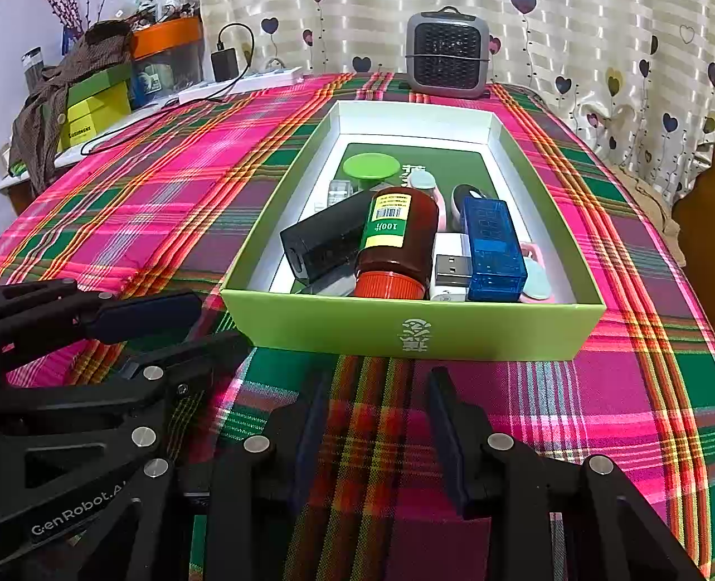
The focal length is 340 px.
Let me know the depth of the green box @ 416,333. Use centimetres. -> 12 cm
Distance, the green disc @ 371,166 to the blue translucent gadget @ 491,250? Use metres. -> 0.10 m
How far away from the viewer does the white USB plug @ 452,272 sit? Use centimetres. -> 13 cm
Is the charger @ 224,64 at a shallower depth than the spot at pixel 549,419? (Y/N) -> N
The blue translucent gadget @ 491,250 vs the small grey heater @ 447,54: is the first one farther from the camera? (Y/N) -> N
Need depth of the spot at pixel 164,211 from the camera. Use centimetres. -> 24 cm
